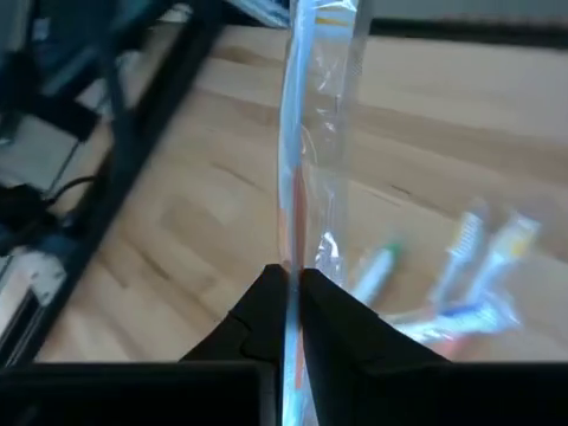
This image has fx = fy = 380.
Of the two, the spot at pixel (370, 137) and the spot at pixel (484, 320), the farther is the spot at pixel (370, 137).
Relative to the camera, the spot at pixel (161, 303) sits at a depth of 15.7 in.
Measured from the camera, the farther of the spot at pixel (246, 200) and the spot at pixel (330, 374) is the spot at pixel (246, 200).
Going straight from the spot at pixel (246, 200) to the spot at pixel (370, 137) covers 5.4 in.
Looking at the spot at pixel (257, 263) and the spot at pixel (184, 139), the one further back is the spot at pixel (184, 139).
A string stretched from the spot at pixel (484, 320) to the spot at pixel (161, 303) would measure 11.8 in.
